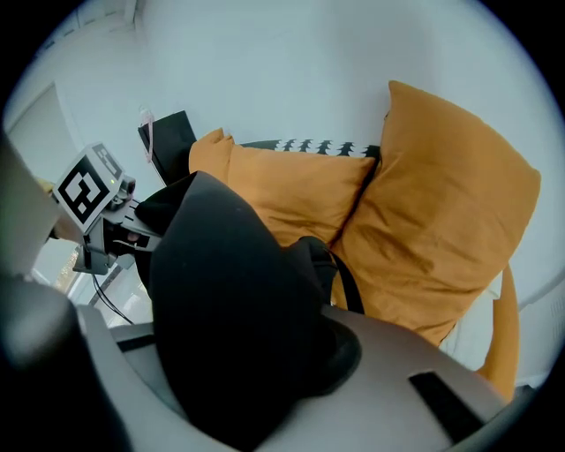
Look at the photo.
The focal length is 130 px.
How far into the scene is the surface at column 274, row 130, counting from the camera? Approximately 0.428 meters
Who's closer to the camera, the surface at column 293, row 183 or the surface at column 299, row 145? The surface at column 293, row 183
What's nearer the camera in this picture, the surface at column 352, row 260 or the surface at column 285, row 196? The surface at column 352, row 260
Estimate how far from the lens the surface at column 300, row 204 is. Approximately 0.308 meters
Report the point-to-point distance between the surface at column 293, row 183 and the surface at column 299, row 145. Approximately 0.171 meters
Could you tell me how far apart the surface at column 209, row 119 and the surface at column 352, row 260 really are? Approximately 0.959 meters
